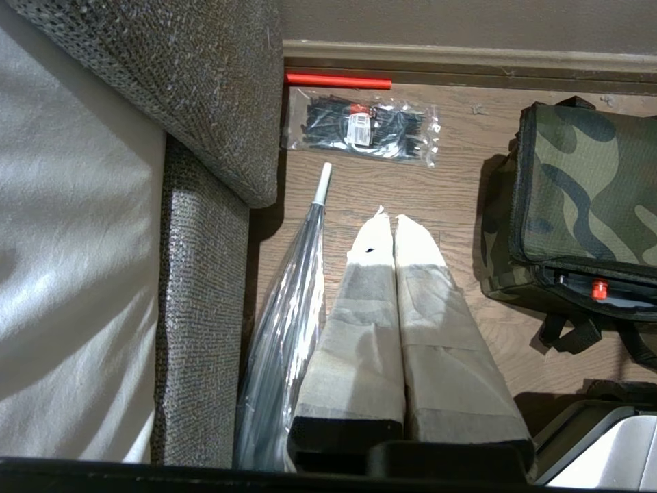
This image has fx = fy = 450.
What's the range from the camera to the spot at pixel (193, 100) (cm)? 28.6 centimetres
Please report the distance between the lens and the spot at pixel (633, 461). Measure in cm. 36.2 centimetres
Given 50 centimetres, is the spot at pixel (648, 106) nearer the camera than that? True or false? false
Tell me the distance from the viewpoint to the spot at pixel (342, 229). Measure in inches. 26.8 inches
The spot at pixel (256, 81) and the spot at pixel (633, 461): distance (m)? 0.482 metres
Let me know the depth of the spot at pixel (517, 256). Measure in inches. 19.2 inches
